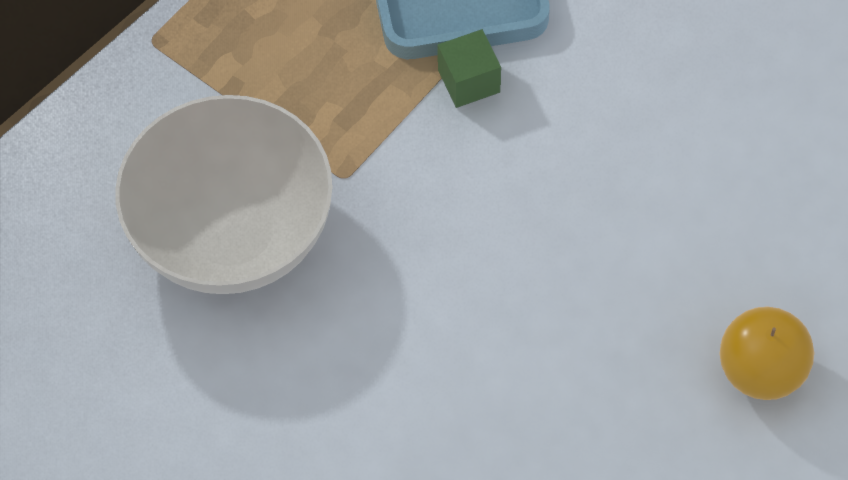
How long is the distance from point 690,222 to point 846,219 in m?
0.119

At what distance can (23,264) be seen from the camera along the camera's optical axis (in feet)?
5.509

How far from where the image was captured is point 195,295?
1.665 m

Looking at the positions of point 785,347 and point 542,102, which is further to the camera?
point 542,102

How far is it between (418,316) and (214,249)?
6.49 inches

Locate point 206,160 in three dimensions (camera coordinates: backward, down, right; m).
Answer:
(-1.699, -0.061, -0.168)

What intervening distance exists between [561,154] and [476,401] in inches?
8.64

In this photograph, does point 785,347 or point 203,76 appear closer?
point 785,347

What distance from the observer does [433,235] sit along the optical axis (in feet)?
5.532

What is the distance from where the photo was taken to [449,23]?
5.804ft

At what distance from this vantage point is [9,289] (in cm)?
166.9

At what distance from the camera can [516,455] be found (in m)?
1.602

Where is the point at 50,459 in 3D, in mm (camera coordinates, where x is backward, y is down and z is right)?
(-1605, 160, -272)

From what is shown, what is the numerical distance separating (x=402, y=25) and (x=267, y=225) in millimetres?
208

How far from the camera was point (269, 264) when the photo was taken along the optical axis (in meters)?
1.667

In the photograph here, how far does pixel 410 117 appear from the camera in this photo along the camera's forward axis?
1.735 m

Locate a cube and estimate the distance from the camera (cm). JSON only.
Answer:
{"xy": [469, 68], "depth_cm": 170.8}

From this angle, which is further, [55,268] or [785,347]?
[55,268]
